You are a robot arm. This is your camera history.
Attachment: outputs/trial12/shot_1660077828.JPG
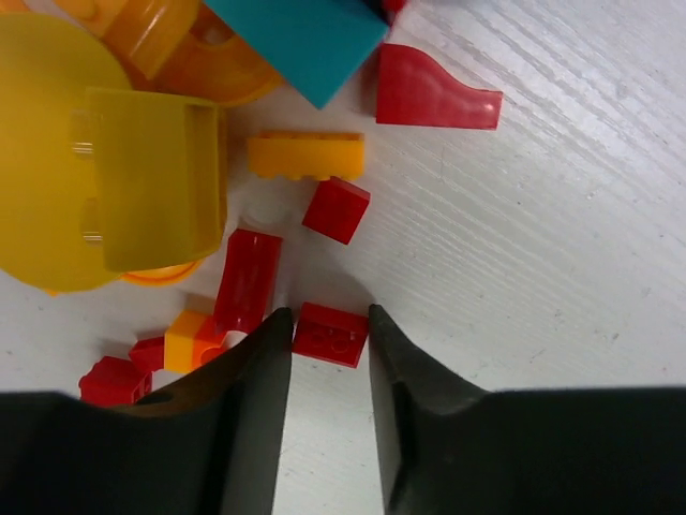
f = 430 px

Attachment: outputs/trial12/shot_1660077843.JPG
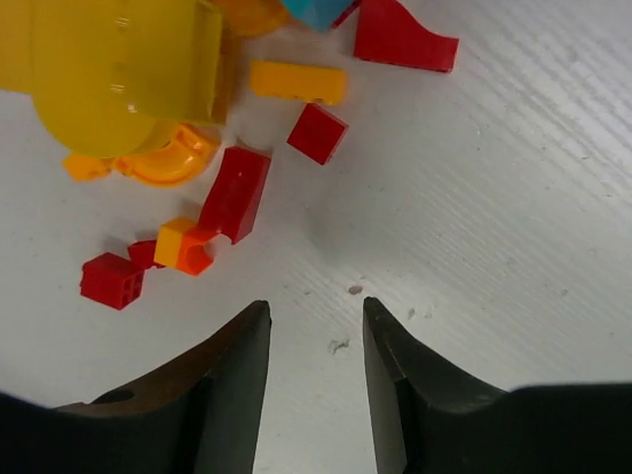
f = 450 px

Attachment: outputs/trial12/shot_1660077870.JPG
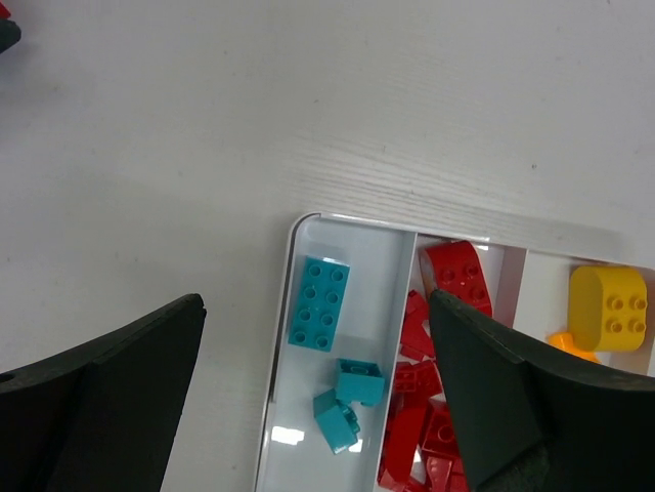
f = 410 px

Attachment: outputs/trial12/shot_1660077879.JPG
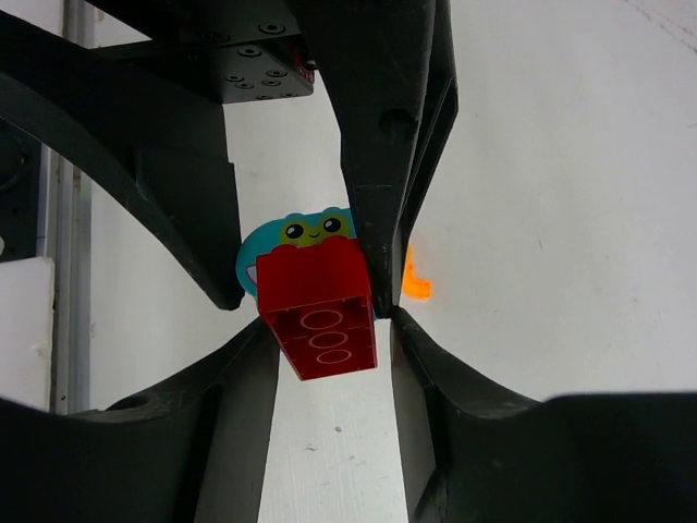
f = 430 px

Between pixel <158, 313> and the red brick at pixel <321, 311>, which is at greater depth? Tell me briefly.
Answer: pixel <158, 313>
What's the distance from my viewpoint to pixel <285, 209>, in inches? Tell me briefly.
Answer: Roughly 16.4 inches from the viewpoint.
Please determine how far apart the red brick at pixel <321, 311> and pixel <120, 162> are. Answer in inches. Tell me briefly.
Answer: 2.7 inches
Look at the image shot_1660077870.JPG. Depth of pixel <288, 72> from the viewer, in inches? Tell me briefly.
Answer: Roughly 11.8 inches.
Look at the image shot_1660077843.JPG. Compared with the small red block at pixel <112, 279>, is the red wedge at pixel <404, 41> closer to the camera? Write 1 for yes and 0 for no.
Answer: 1
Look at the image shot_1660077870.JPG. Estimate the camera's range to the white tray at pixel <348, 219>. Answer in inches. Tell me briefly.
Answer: Around 11.1 inches.
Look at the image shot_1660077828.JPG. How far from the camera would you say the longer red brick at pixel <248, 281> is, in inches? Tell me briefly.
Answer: Approximately 5.4 inches.
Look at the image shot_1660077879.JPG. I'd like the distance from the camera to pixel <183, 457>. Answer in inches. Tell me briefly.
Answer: 2.6 inches.
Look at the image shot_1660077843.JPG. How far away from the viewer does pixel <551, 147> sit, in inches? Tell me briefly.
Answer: 6.0 inches from the camera.
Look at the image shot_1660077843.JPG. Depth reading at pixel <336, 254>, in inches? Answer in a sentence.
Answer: The camera is 7.2 inches from pixel <336, 254>.
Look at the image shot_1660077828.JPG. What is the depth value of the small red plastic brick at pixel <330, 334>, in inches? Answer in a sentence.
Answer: The small red plastic brick at pixel <330, 334> sits about 5.8 inches away.
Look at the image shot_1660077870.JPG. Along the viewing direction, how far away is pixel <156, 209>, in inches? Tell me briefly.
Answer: 12.0 inches.
